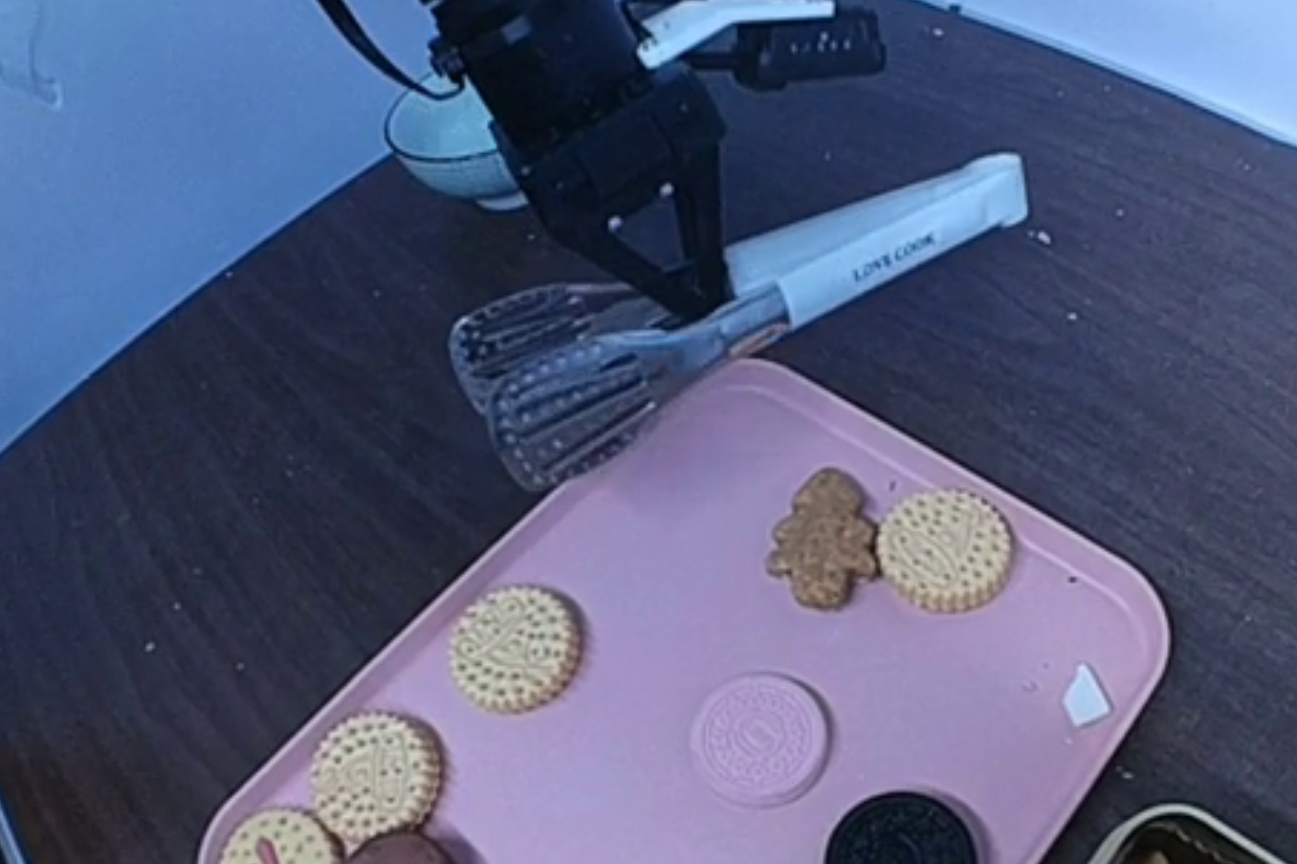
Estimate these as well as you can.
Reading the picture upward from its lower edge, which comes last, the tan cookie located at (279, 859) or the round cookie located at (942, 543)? the round cookie
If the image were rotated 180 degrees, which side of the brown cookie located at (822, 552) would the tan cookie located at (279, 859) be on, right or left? right
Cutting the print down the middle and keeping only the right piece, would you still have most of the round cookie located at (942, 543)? yes
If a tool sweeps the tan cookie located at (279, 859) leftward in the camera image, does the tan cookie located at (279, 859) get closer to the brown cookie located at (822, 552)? no
